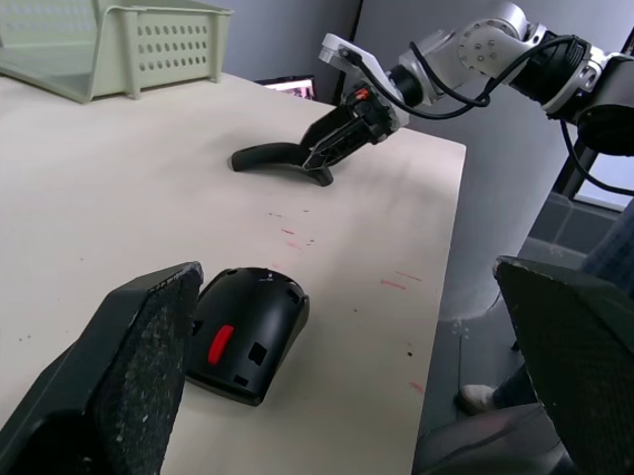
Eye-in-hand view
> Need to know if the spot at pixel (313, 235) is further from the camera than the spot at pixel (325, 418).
Yep
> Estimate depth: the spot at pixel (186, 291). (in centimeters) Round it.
9 cm
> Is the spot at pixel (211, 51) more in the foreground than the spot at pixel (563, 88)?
Nope
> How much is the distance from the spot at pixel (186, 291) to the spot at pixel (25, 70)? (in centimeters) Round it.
61 cm
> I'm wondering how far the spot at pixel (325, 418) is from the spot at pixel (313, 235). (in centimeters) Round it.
18 cm
